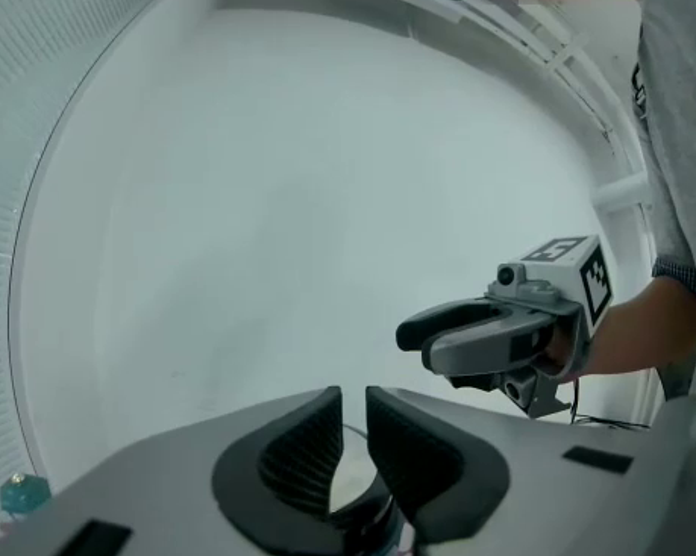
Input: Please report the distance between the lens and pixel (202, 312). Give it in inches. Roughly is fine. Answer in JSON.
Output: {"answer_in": 22}
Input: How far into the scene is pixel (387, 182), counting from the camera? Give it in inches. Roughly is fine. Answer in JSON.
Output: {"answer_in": 29}
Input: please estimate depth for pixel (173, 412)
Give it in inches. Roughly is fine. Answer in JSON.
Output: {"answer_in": 20}
